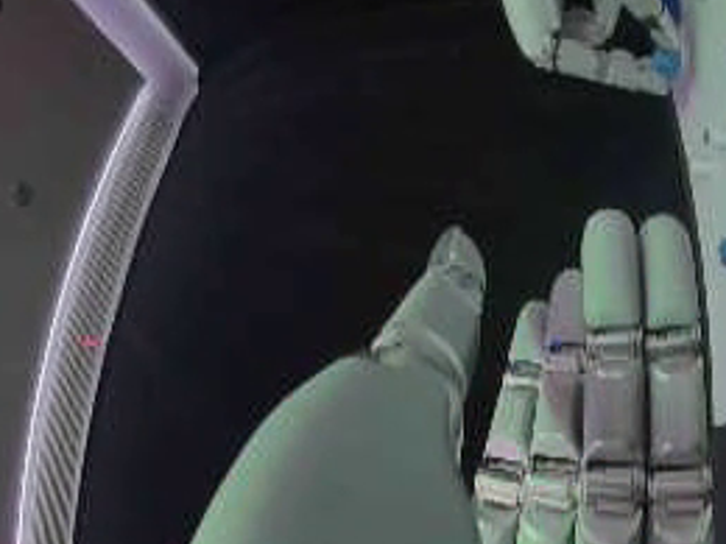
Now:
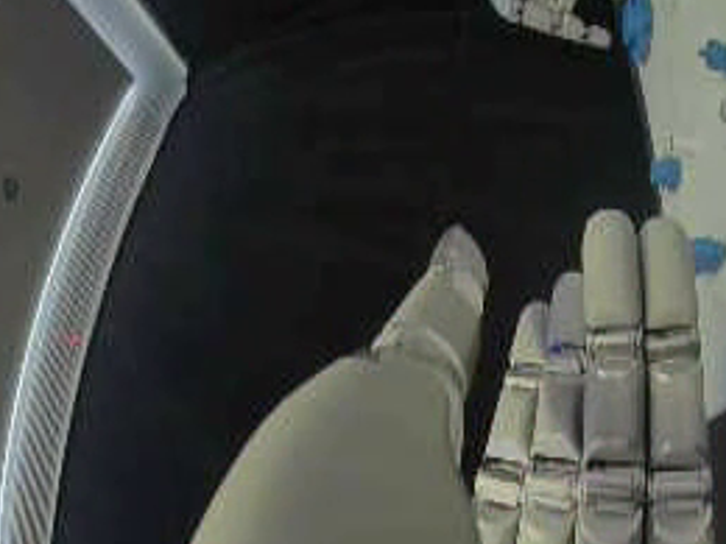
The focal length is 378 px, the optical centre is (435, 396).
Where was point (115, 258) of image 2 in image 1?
[130, 261]
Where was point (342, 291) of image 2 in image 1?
[360, 289]
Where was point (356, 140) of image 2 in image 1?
[370, 137]
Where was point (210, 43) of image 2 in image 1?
[219, 44]
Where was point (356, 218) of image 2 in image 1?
[372, 216]
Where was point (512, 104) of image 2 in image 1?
[527, 97]
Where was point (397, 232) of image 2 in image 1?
[415, 229]
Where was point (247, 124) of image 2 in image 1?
[259, 123]
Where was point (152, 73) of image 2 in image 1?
[163, 75]
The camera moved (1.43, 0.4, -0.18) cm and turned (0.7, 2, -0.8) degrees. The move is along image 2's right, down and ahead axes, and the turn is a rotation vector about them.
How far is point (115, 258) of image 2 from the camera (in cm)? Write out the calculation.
Match in image 1: (130, 261)
Lens distortion: too large to triangulate
Estimated depth ≈ 96.9 cm
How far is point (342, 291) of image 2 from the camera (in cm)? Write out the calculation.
Match in image 1: (360, 289)
Lens distortion: too large to triangulate
Estimated depth ≈ 78.0 cm
